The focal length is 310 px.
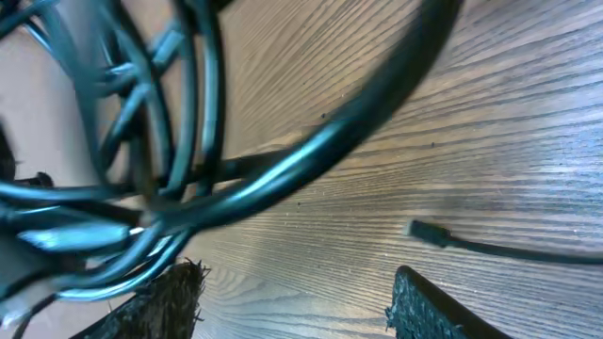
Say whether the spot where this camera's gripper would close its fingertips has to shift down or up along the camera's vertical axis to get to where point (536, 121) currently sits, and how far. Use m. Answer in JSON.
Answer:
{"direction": "up", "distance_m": 0.058}

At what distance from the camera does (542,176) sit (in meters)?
0.148

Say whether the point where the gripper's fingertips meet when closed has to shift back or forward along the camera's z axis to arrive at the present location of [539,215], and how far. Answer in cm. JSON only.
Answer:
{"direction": "forward", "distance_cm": 5.4}

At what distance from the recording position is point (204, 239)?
1.745 ft

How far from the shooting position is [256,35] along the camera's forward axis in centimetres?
38.3

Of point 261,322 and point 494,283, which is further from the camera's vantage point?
point 261,322

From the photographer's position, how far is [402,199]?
21.2 cm

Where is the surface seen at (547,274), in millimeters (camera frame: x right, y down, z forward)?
(120, 51, 146)

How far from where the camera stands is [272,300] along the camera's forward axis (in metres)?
0.349

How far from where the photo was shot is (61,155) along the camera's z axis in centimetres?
79.9

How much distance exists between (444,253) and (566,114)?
3.82 inches

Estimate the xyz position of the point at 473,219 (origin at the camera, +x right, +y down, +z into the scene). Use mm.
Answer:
(100, 30, 173)

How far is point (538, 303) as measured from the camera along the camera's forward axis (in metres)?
0.149

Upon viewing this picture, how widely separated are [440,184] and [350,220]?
0.084 meters

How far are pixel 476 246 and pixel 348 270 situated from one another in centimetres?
10.9

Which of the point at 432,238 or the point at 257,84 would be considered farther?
the point at 257,84

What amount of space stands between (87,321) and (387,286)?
81.3cm

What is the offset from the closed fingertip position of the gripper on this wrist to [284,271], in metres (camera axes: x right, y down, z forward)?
(-0.016, 0.077, 0.235)

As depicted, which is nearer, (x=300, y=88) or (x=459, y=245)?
(x=459, y=245)

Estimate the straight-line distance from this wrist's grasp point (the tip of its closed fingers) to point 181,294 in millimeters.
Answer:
34

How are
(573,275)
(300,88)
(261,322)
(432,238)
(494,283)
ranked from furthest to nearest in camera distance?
1. (261,322)
2. (300,88)
3. (432,238)
4. (494,283)
5. (573,275)

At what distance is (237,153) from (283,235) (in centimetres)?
14.7

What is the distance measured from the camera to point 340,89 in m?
0.262

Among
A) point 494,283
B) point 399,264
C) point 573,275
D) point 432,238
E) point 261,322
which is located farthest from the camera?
point 261,322

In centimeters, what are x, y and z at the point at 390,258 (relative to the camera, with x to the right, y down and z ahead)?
(6.6, 6.5, 21.9)

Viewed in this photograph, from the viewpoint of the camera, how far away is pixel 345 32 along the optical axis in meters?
0.257

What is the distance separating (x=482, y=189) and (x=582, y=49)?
0.254ft
